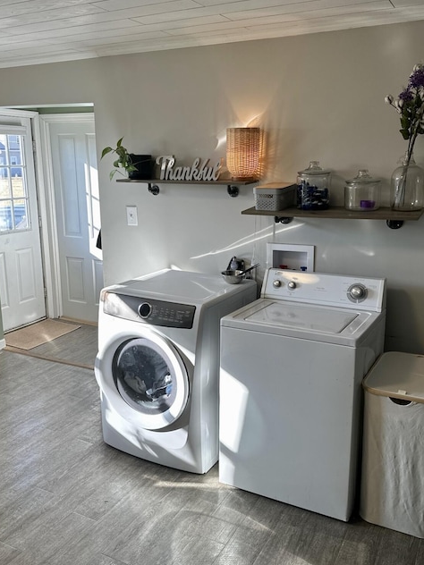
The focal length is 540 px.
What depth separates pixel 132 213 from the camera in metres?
3.53

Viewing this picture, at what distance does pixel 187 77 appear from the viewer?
3.14m

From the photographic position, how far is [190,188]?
3283 millimetres

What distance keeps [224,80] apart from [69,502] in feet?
7.64

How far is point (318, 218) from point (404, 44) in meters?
0.90

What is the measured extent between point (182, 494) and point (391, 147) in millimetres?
1956

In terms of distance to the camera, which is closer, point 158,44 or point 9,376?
point 158,44

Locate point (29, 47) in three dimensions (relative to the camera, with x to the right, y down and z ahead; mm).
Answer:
(-1081, -1394, 3222)

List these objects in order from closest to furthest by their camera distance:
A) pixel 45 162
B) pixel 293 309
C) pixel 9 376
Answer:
1. pixel 293 309
2. pixel 9 376
3. pixel 45 162

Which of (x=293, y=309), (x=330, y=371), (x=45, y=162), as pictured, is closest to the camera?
(x=330, y=371)

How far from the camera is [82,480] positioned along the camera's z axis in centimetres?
271

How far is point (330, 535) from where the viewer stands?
2.31m

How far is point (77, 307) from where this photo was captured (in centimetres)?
520

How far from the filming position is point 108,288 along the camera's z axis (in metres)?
2.90

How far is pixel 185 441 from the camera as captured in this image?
8.85 ft

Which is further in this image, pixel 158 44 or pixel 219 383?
pixel 158 44

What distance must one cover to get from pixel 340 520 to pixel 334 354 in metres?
0.76

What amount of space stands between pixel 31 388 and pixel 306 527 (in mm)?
2186

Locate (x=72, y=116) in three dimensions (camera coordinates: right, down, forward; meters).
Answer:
(-1.21, -1.44, 4.71)

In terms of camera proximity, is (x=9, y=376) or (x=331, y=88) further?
(x=9, y=376)

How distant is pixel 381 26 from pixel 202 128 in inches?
42.8

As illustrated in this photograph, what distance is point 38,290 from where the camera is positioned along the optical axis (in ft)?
17.1

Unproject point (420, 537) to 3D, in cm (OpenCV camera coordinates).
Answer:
(87, 106, 227)
